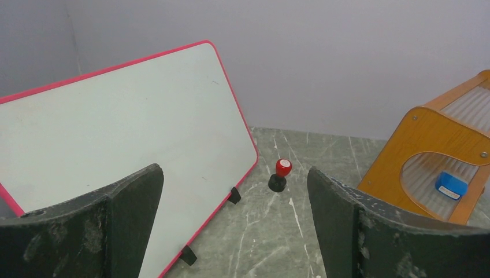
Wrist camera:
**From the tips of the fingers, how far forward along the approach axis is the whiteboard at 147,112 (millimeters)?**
193 millimetres.

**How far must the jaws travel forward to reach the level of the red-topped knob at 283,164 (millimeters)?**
224 millimetres.

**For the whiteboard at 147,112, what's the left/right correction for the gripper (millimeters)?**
Left: 146 millimetres.

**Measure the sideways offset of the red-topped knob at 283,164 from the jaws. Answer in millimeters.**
Right: 89 millimetres.

